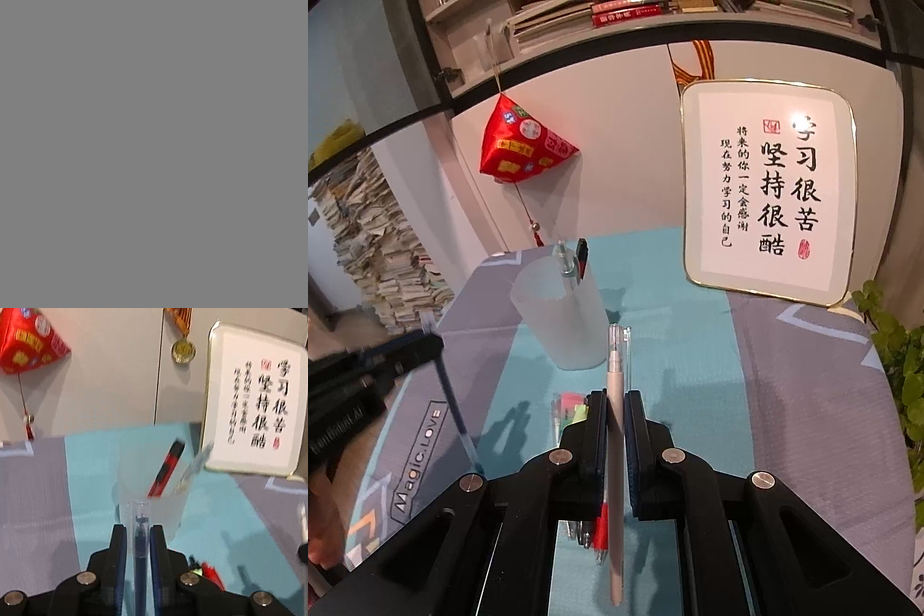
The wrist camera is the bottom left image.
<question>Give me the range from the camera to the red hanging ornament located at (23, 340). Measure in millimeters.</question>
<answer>It's about 346 mm away.</answer>
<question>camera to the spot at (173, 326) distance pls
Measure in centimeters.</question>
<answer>The camera is 53.5 cm from the spot at (173, 326).</answer>
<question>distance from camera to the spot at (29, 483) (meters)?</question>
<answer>Estimated at 0.323 m.</answer>
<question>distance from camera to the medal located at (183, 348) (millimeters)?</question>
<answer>I'd estimate 568 mm.</answer>
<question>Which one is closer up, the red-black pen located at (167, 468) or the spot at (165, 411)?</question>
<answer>That would be the red-black pen located at (167, 468).</answer>
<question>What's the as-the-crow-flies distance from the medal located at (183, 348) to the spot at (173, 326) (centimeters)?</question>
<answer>roughly 6.3 cm</answer>
